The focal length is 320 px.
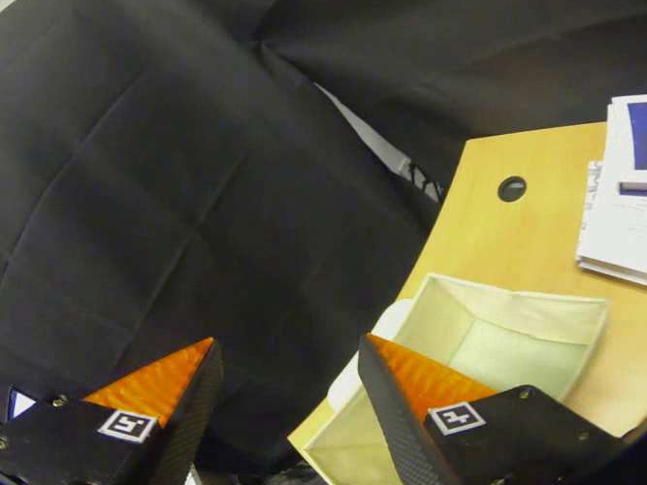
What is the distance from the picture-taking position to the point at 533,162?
0.49 m

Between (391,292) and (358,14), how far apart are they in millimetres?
896

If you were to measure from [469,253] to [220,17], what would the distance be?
910 mm

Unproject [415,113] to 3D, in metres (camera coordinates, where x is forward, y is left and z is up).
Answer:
(0.725, -0.243, 0.369)

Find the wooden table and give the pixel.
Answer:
(638,339)

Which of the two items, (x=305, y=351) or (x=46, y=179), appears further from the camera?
(x=305, y=351)

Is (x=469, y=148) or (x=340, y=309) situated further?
(x=340, y=309)

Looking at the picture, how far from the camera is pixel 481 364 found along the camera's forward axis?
1.199 feet

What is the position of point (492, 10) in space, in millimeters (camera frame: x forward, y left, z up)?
(327, -300, 421)

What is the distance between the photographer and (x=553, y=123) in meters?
0.47

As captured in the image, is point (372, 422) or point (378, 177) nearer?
point (372, 422)

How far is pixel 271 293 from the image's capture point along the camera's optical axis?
85.9cm

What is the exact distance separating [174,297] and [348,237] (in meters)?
0.52

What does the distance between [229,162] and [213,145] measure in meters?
0.07

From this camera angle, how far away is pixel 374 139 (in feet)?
3.10

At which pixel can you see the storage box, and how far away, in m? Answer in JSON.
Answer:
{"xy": [493, 335], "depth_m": 0.380}

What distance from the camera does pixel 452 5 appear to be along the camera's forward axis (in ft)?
1.20

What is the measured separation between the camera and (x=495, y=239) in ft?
1.60

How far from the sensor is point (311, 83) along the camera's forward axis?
0.81 meters
